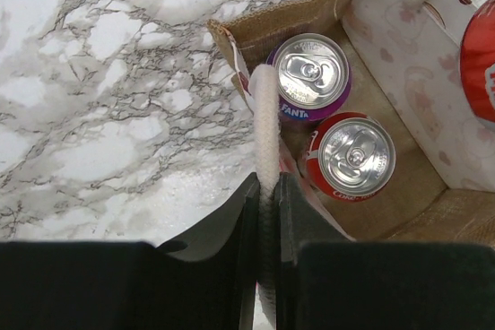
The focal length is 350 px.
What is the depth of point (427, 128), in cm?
32.7
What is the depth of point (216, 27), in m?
0.20
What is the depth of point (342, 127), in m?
0.24
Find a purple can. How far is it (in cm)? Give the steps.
Position in the image: (311, 64)
Edge pixels: (300, 34), (322, 119)
Span in the image = √((322 − 300)² + (119 − 34)²) = 88 px
Physical span ≈ 6.2 cm
Depth = focal length × physical span / span in the image = 350 × 6.2 / 88 = 24.7 cm
